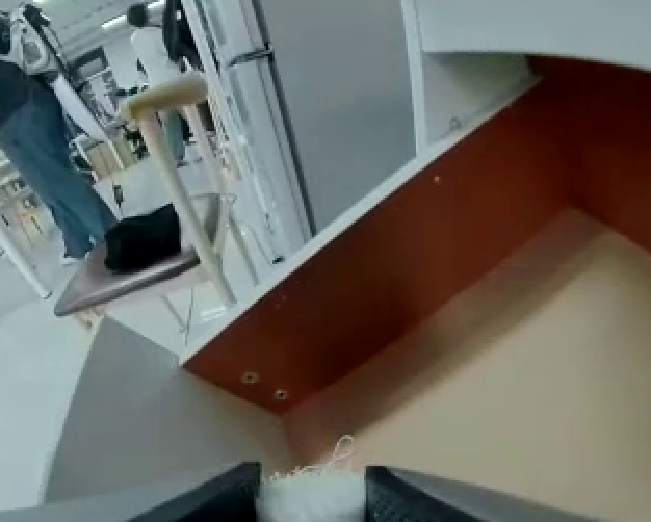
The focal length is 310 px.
What is the direct line distance between the open brown wooden desk drawer at (383, 285) and the surface at (190, 152)? Tell me briefly. Close to 400.2 cm.
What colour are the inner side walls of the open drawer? Reddish brown
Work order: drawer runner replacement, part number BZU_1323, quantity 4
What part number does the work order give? BZU_1323
Estimate how far from the lens the surface at (48, 273) is. Answer in a sentence. I'd estimate 209.3 cm.
What's the camera's distance to the open brown wooden desk drawer at (383, 285)? Answer in a sentence. The depth is 19.0 cm.
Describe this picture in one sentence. A gripper holding something white and fuzzy is over an open drawer, with a chair and people in a bright room behind it.
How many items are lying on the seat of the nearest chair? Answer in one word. One
